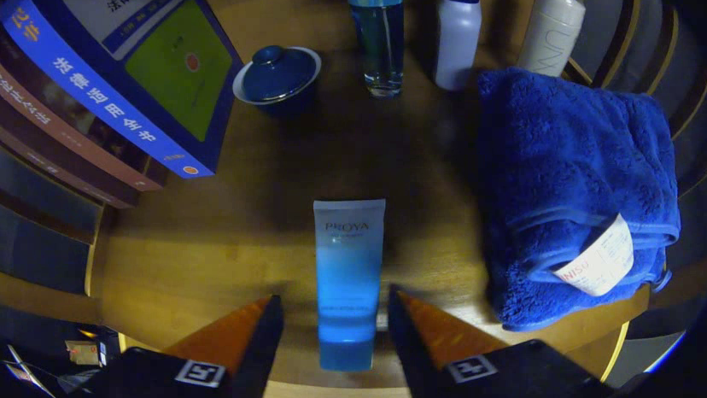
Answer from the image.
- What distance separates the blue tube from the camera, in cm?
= 16
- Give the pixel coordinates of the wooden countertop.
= (207, 253)
